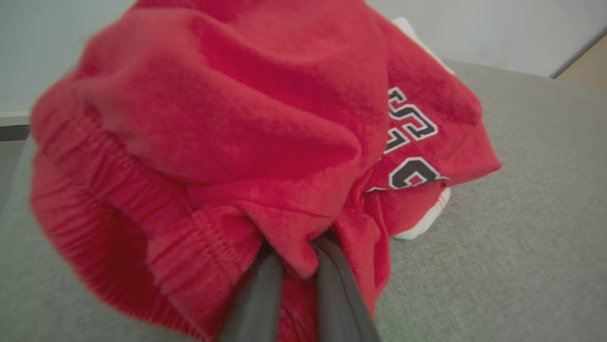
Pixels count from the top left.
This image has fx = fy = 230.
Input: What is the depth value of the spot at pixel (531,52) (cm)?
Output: Close to 55.1 cm.
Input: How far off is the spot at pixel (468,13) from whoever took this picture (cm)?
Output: 45.2 cm or so.
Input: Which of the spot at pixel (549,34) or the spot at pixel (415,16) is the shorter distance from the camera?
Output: The spot at pixel (415,16) sits closer.
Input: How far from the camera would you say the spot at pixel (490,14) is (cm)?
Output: Looks like 46.1 cm.
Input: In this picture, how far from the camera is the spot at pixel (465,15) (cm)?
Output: The depth is 45.4 cm.
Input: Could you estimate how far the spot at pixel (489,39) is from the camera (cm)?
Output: Approximately 50.8 cm.
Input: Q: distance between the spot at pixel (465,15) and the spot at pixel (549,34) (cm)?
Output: approx 27.0 cm
